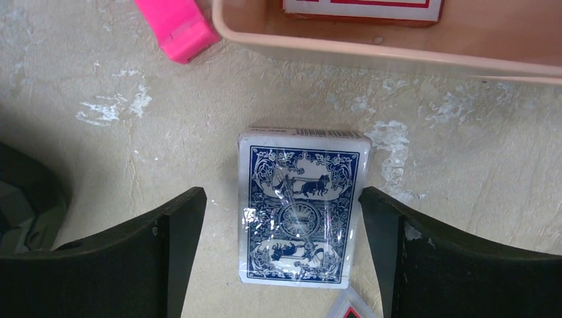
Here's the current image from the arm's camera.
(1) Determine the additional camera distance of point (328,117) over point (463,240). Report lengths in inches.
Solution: ~3.1 inches.
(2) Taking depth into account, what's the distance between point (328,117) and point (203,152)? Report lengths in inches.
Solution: ~2.9 inches.
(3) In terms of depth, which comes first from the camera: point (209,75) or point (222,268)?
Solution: Point (209,75).
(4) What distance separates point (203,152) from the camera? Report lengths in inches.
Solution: ~6.5 inches.
